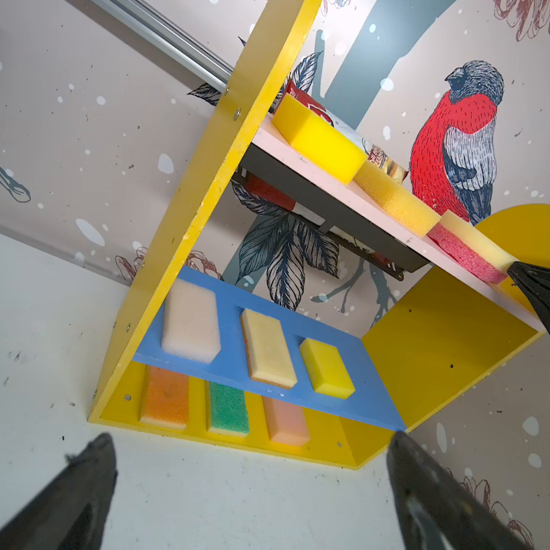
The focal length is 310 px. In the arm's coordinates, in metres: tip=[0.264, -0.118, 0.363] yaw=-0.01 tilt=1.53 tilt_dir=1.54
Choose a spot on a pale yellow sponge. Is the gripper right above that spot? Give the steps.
Pale yellow sponge: at (271, 367)
Spot straight below the gripper: below the image
Gap right in the image ≈ 0.156 m
Gap up in the image ≈ 0.258 m
Image right, in the arm's axes = (cos(yaw), sin(yaw)) = (cos(-0.01), sin(-0.01)) = (1.000, -0.010)
Image up, in the arm's axes = (-sin(yaw), cos(yaw)) = (0.010, 1.000)
Move = gap right × image right + gap up × image up = 0.156 × (1.000, -0.010) + 0.258 × (0.010, 1.000) = (0.159, 0.256) m
Goal = tip + move = (0.264, -0.118) + (0.159, 0.256) = (0.423, 0.138) m
Length of the move = √(0.159² + 0.256²) = 0.301 m
Lined up (within 0.02 m)? 0.301 ≥ 0.02, so no
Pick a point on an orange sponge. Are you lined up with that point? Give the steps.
Orange sponge: at (164, 402)
Spot straight below the gripper: below the image
Gap right in the image ≈ 0.054 m
Gap up in the image ≈ 0.253 m
Image right, in the arm's axes = (cos(yaw), sin(yaw)) = (cos(-0.01), sin(-0.01)) = (1.000, -0.010)
Image up, in the arm's axes = (-sin(yaw), cos(yaw)) = (0.010, 1.000)
Move = gap right × image right + gap up × image up = 0.054 × (1.000, -0.010) + 0.253 × (0.010, 1.000) = (0.057, 0.252) m
Goal = tip + move = (0.264, -0.118) + (0.057, 0.252) = (0.321, 0.134) m
Length of the move = √(0.057² + 0.252²) = 0.258 m
Lined up (within 0.02 m)? 0.258 ≥ 0.02, so no
